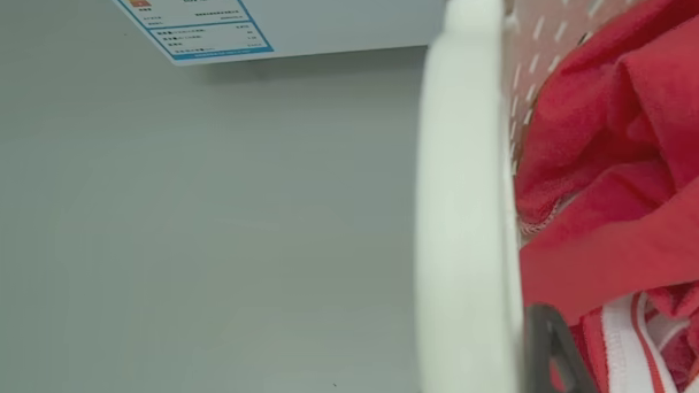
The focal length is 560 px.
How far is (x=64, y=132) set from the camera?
462 millimetres

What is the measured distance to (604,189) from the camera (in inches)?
5.90

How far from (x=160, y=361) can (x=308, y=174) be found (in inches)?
6.34

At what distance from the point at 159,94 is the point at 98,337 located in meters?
0.175

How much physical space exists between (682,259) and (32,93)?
465mm

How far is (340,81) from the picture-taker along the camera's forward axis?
0.454 meters

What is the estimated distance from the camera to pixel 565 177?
0.538ft

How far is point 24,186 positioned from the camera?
0.452 meters

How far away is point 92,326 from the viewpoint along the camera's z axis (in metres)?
0.414

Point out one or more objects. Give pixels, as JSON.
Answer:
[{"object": "handle", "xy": [460, 210]}]

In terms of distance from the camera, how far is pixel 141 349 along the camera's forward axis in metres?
0.404

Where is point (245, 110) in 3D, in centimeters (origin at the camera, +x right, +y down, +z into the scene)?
(-7.0, -5.9, 45.4)

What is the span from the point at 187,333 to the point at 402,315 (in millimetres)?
143

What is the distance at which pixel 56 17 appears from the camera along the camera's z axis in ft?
1.611

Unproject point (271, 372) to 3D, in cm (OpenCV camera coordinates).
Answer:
(-5.2, 11.8, 38.8)
